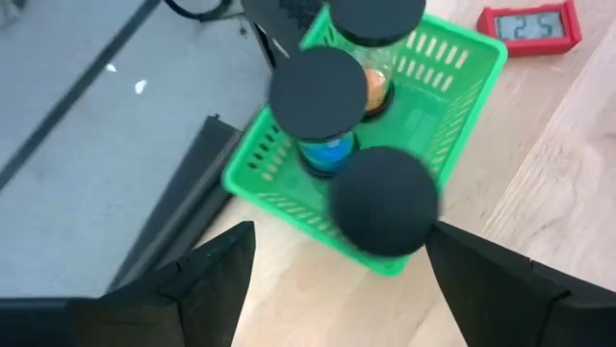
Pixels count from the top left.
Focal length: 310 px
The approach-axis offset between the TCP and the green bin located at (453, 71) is 11.8 cm.
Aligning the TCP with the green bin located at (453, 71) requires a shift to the right.
